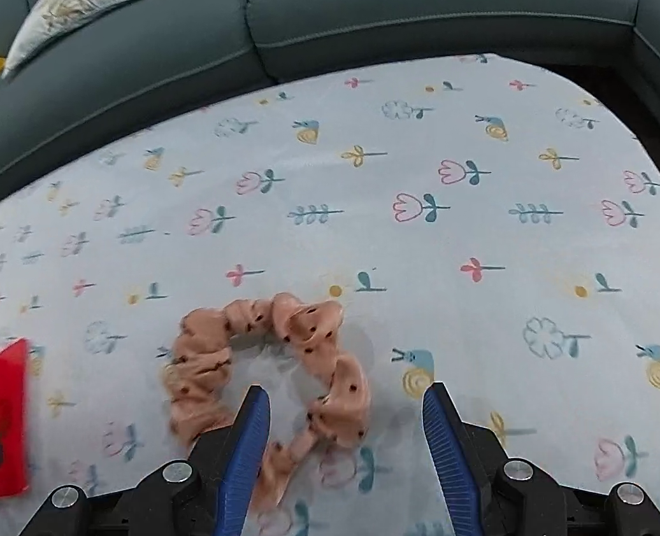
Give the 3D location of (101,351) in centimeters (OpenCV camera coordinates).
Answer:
(-10.8, 3.7, 16.2)

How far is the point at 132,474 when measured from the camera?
0.427 feet

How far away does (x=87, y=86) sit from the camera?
1.719 feet

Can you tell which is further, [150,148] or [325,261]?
[150,148]

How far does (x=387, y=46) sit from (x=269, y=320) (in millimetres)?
552

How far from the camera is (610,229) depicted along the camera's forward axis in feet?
0.468

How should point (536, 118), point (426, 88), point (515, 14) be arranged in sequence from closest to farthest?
point (536, 118) → point (426, 88) → point (515, 14)

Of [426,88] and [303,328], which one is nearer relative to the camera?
[303,328]

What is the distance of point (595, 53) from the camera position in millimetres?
552

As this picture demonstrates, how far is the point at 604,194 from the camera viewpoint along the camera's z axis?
151 mm

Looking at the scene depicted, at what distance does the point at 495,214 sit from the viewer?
0.514ft

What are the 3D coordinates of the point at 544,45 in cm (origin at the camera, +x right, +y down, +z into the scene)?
(37.8, -41.3, 55.5)

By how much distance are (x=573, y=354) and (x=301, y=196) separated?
0.133 meters

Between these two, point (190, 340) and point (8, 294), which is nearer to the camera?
point (190, 340)

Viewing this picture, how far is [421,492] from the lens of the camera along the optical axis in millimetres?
111

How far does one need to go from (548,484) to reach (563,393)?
0.063 meters

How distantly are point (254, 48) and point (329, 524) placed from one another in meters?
0.617

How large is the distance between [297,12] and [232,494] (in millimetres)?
603

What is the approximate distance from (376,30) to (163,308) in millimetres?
534

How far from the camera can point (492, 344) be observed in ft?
0.428

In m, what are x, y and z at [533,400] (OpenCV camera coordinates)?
(0.070, 0.045, 0.117)

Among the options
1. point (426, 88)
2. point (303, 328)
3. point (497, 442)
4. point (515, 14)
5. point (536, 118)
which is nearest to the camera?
point (497, 442)

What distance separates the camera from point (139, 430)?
0.457 feet
